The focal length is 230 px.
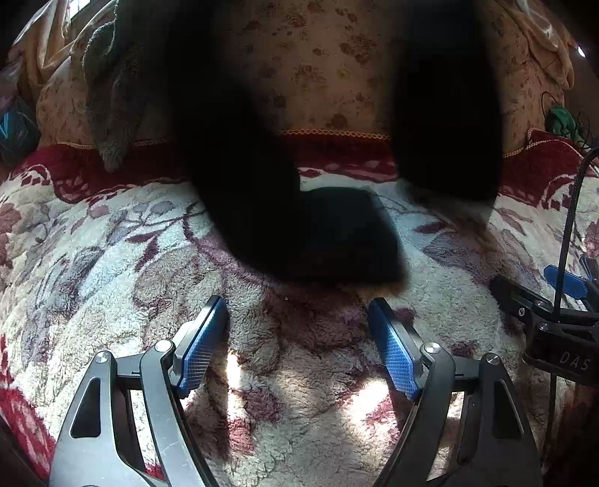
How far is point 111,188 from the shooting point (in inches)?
11.16

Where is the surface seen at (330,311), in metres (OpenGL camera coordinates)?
(0.017, -0.034, -0.115)

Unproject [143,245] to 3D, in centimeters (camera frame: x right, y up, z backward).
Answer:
(-12.3, -0.1, -15.5)

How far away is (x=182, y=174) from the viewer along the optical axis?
27.0cm

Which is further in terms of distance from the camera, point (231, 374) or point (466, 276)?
point (466, 276)

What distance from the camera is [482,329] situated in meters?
0.094

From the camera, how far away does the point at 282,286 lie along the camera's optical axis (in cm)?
12.6

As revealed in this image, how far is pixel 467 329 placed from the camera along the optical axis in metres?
0.097

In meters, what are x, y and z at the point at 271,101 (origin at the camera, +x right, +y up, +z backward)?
(-0.036, 0.211, -0.290)

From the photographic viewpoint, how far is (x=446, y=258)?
0.134 meters

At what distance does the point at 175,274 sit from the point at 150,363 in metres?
0.081

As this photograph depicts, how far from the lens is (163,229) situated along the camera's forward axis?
0.558 ft

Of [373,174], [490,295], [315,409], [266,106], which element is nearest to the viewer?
[315,409]

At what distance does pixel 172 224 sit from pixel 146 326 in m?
0.097

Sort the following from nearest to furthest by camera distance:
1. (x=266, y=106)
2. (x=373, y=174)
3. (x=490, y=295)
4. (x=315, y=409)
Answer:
(x=315, y=409), (x=490, y=295), (x=373, y=174), (x=266, y=106)

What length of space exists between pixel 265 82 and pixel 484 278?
1.169 feet

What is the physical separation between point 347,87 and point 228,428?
39.0cm

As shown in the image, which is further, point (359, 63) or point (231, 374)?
point (359, 63)

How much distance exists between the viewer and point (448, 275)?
0.405 ft

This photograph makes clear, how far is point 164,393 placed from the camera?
0.167 ft

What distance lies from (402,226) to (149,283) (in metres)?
0.187

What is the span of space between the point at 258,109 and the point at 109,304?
1.009 ft

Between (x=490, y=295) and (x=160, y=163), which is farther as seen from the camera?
(x=160, y=163)
